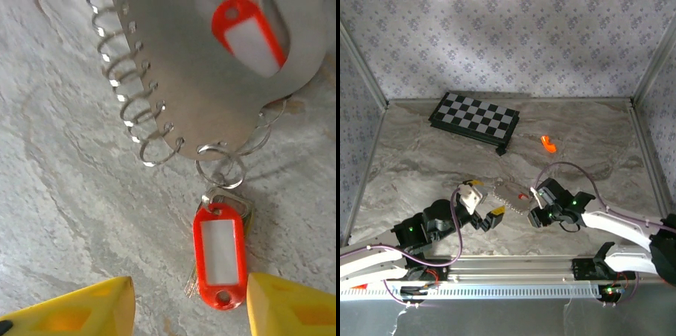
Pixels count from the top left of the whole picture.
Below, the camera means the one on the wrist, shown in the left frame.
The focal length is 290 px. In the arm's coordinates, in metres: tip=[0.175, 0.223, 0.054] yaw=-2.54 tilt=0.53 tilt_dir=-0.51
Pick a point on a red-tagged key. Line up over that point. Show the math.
Red-tagged key: pixel (220, 261)
Going straight down, the gripper lands at: (212, 260)
Offset right in the image: about 0.004 m
Offset up in the image: about 0.000 m
Image right, in the arm's axes = (cos(yaw), sin(yaw)) = (cos(-2.54), sin(-2.54)) = (-0.824, -0.566)
Image up, in the arm's axes = (-sin(yaw), cos(yaw)) = (0.566, -0.824)
Move = offset right * image right + offset up * image up = 0.004 * (-0.824, -0.566) + 0.000 * (0.566, -0.824) = (-0.003, -0.002) m
Target = tip + move = (0.175, 0.223) + (-0.003, -0.002) = (0.172, 0.221) m
Distance to move = sqrt((-0.003)^2 + (-0.002)^2) = 0.004 m
Lined up before moving (within 0.02 m)? 0.004 < 0.02, so yes
